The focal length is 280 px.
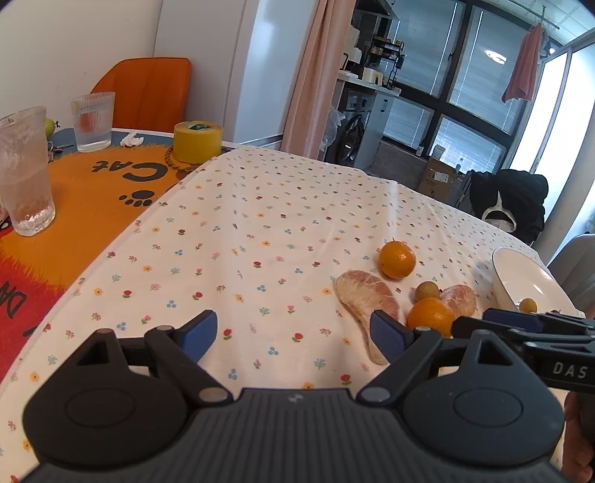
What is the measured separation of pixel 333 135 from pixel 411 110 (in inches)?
59.96

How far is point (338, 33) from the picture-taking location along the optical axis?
2.986 feet

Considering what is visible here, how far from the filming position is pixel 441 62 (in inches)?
76.64

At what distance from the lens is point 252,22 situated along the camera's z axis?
629 mm

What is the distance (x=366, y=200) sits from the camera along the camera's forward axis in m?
0.402

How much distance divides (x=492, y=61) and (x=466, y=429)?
300.5 centimetres

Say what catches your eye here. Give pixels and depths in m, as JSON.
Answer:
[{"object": "floral white tablecloth", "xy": [260, 223], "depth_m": 0.292}, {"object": "yellow tape roll", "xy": [197, 141], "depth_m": 0.368}, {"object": "orange chair", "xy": [149, 89], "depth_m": 0.772}]

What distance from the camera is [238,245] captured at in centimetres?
24.5

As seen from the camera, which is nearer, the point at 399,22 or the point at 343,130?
the point at 343,130

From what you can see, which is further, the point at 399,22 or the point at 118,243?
the point at 399,22

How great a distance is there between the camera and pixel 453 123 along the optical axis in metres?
2.184

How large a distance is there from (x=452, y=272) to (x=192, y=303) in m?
0.293

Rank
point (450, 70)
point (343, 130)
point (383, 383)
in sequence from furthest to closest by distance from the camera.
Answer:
point (450, 70), point (343, 130), point (383, 383)

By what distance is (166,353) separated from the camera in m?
0.075

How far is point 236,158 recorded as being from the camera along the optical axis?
0.399 meters

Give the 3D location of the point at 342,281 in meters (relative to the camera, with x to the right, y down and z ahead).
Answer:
(0.041, 0.028, 0.237)

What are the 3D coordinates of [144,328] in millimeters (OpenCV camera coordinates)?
(-102, 55, 163)

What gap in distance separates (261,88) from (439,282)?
0.868 metres
